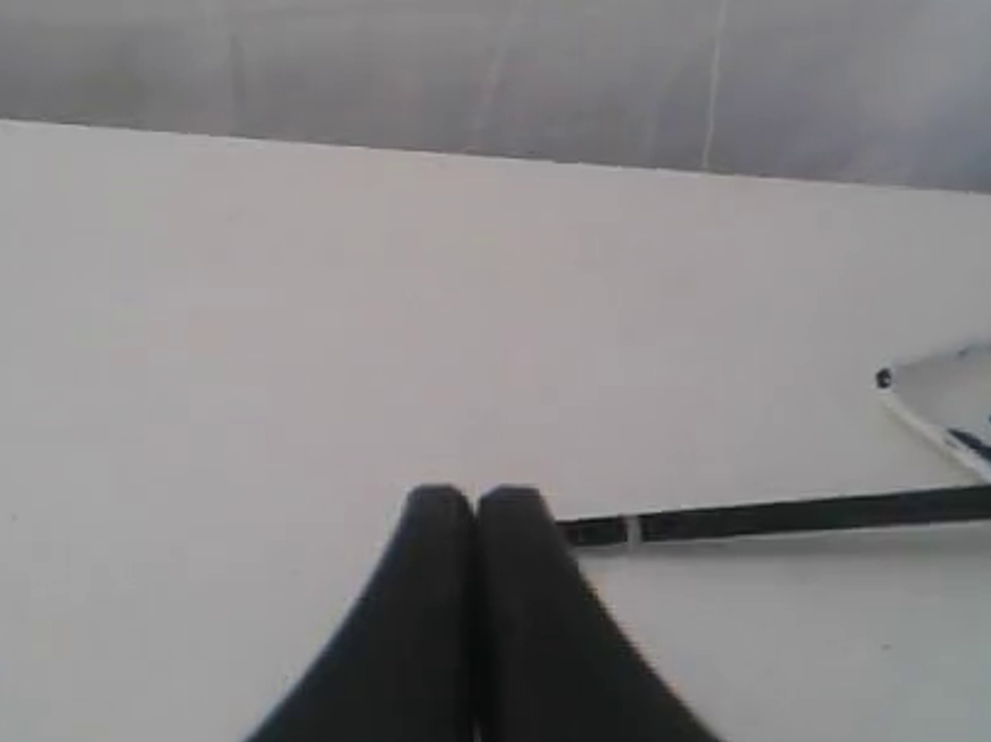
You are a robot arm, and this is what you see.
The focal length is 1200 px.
Moving straight along its axis, the tool tip reaches the level of the brush @ (x=801, y=513) after 268mm.
Taken left-right from the claw, the brush @ (x=801, y=513) is located 120mm to the right.
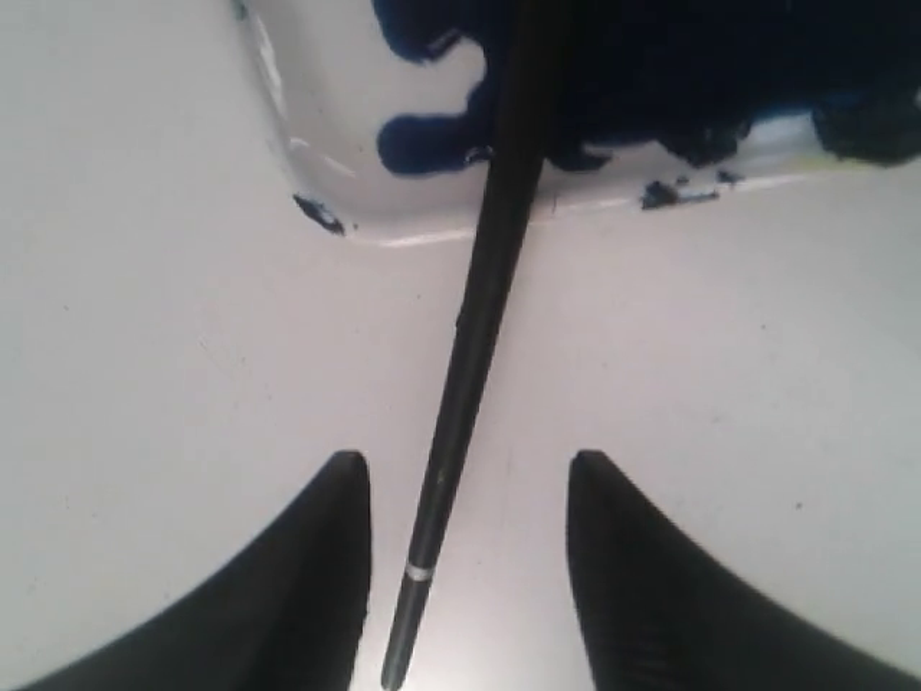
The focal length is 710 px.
Moving straight along its axis, the tool tip reaches the level of the brush @ (x=468, y=375) after 91mm.
